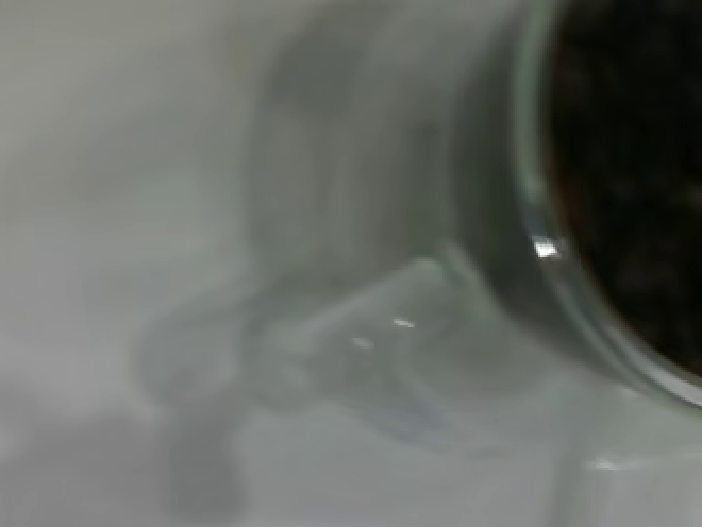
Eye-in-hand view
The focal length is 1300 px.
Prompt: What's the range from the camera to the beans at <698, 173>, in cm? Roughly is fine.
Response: 22 centimeters, roughly.

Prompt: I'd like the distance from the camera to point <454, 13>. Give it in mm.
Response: Around 292 millimeters.

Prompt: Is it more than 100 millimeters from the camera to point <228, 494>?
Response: Yep

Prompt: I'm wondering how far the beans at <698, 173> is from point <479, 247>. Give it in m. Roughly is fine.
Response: I get 0.08 meters.

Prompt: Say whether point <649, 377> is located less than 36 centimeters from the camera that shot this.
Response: Yep

